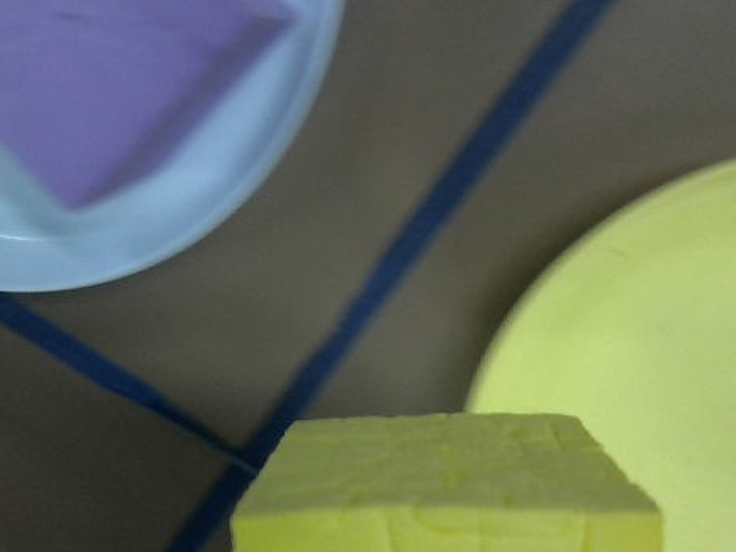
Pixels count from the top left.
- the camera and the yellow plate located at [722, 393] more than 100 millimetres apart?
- yes
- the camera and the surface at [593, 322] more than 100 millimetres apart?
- yes
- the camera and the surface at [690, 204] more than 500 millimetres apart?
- no
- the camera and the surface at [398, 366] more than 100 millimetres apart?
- yes
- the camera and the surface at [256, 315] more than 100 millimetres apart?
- yes
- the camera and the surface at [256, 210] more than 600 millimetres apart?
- no
